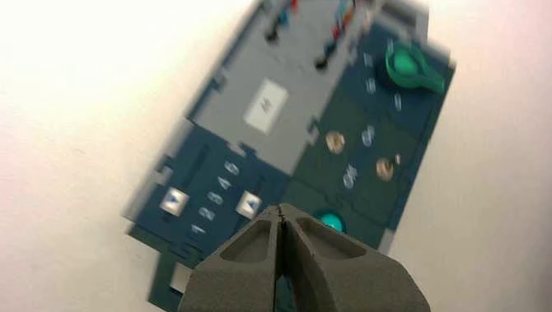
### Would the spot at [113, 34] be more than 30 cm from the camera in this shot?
Yes.

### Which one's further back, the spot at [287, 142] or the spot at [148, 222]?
The spot at [287, 142].

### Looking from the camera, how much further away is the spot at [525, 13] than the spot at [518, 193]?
Approximately 8.4 cm.

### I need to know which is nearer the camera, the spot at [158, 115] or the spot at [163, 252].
The spot at [163, 252].

